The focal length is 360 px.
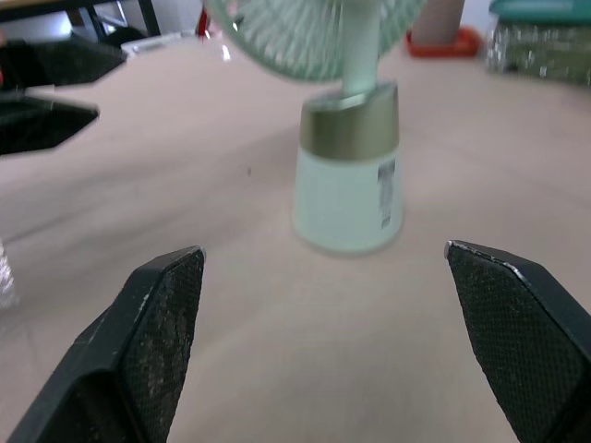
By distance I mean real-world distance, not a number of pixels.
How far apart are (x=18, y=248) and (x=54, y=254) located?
0.116ft

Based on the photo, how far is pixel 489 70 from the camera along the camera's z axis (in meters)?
0.483

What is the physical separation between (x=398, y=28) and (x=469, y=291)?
0.196m

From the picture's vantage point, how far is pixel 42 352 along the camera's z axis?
0.205 metres

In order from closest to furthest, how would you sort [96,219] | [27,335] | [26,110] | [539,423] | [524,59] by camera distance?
1. [539,423]
2. [26,110]
3. [27,335]
4. [96,219]
5. [524,59]

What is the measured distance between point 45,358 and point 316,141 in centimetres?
19.9

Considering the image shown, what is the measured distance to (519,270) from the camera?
0.236ft

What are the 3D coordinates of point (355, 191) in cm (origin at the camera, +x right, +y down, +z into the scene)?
(3.6, -1.9, 22.8)

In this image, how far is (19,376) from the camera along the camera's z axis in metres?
0.194

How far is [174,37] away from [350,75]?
2.568 feet

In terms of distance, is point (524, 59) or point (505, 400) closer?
point (505, 400)

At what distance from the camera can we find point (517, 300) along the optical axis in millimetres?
70

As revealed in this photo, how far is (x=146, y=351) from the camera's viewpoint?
63 millimetres

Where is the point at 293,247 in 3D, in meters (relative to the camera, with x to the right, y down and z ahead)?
(-0.003, 0.018, 0.257)

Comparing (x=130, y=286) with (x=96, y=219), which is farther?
(x=96, y=219)

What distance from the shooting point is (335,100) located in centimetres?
20.7

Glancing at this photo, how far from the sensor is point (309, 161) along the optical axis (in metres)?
0.233

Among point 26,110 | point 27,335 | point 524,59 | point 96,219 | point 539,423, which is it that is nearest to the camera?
point 539,423

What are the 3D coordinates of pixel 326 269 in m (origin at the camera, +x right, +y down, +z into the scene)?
(0.019, 0.031, 0.239)

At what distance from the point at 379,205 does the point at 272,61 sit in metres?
0.110

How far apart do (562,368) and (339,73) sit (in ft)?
0.663

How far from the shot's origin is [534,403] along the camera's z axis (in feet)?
0.217

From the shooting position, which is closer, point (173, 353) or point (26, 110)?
point (173, 353)
